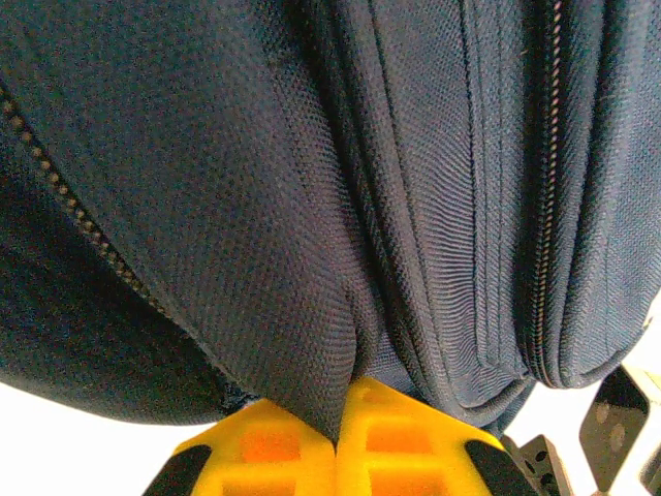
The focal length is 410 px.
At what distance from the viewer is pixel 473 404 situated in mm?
109

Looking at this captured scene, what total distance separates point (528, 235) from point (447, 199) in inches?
0.93

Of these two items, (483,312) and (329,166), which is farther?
(483,312)

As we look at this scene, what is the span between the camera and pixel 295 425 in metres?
0.07

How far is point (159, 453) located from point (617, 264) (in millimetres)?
155

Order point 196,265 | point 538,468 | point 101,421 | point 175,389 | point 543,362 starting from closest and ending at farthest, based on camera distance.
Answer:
point 196,265 → point 175,389 → point 543,362 → point 101,421 → point 538,468

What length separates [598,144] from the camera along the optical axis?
0.07 meters

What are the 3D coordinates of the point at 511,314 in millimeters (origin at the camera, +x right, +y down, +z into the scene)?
(43, 16, 96)

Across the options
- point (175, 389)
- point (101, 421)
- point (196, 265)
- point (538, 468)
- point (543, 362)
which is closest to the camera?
point (196, 265)

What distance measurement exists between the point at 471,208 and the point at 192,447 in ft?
0.21

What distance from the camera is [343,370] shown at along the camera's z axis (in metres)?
0.07

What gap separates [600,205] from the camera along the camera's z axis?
7.8 centimetres

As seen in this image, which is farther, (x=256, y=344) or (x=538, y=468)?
(x=538, y=468)

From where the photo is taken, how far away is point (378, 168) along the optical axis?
0.06 meters

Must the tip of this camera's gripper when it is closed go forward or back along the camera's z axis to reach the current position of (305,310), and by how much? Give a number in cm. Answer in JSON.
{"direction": "back", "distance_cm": 3.2}

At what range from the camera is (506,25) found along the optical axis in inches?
2.51

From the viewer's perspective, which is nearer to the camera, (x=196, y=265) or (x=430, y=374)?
(x=196, y=265)

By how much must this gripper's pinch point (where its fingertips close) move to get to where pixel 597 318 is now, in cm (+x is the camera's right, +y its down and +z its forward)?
(6.3, -1.8, 0.4)

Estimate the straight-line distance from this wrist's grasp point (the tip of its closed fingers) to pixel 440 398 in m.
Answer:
0.02

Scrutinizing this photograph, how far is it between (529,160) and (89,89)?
71mm

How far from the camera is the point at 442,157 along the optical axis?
6.9 cm

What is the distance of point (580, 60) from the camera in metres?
0.07

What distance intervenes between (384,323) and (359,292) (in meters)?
0.01

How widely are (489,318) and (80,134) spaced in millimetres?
86

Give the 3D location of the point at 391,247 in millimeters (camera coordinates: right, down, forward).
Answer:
(10, 0, 69)

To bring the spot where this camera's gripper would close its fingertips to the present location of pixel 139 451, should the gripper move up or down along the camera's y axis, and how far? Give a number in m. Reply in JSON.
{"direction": "down", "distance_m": 0.036}

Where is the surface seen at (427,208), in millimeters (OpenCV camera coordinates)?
(17, -7, 71)
